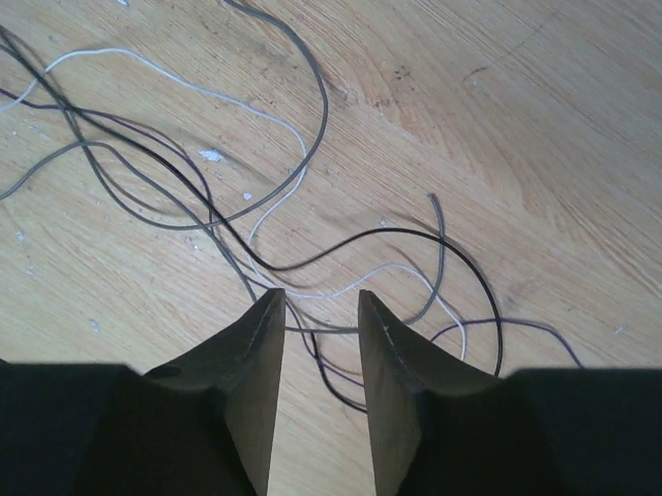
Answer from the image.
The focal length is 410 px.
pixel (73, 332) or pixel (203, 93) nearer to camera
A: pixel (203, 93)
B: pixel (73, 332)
A
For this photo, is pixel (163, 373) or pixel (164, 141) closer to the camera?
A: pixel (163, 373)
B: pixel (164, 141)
A
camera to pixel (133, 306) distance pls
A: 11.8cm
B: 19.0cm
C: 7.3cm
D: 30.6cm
D
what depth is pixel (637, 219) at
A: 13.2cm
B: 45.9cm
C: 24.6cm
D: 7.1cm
C
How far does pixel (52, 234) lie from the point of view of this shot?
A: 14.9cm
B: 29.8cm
B
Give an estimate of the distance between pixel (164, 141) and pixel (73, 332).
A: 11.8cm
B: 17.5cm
B
